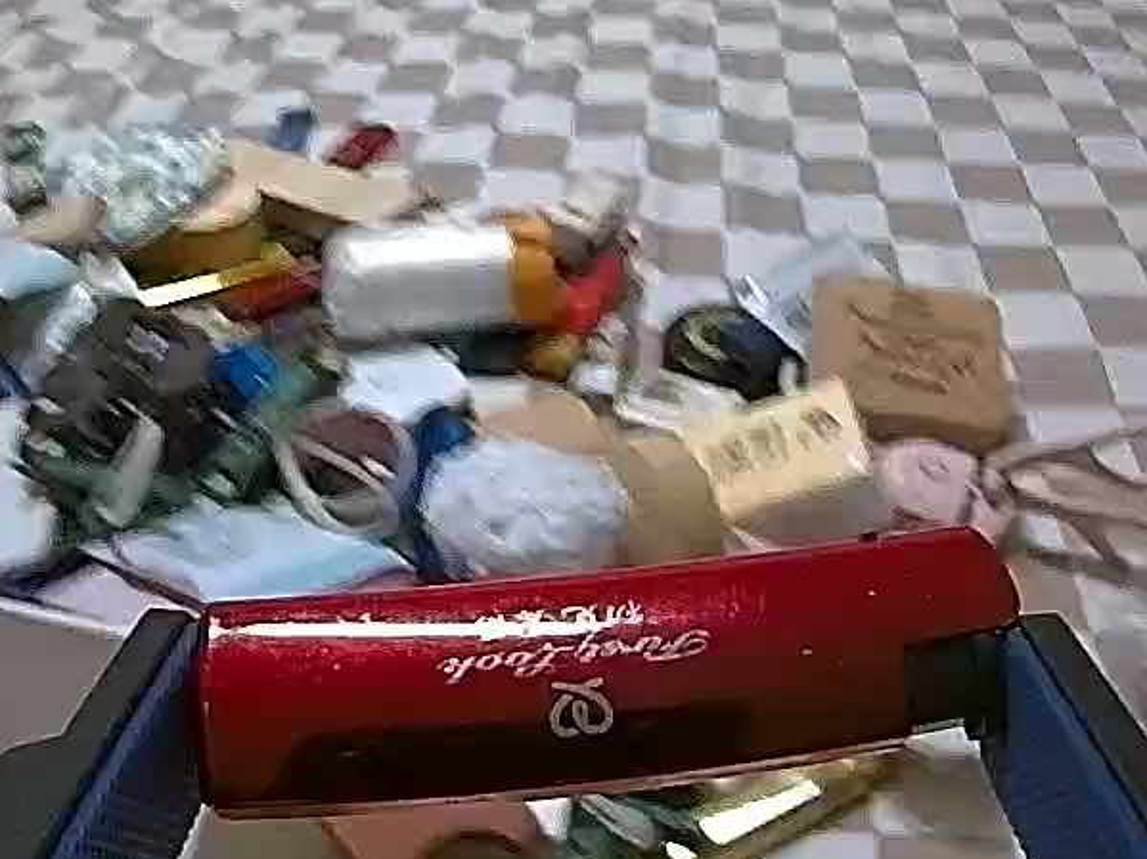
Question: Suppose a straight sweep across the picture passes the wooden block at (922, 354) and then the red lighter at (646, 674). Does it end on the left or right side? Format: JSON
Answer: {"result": "left"}

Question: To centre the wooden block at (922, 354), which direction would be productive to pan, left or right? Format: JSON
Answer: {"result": "right"}

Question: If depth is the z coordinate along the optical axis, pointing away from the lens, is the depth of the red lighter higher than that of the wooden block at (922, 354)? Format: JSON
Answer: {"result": "no"}

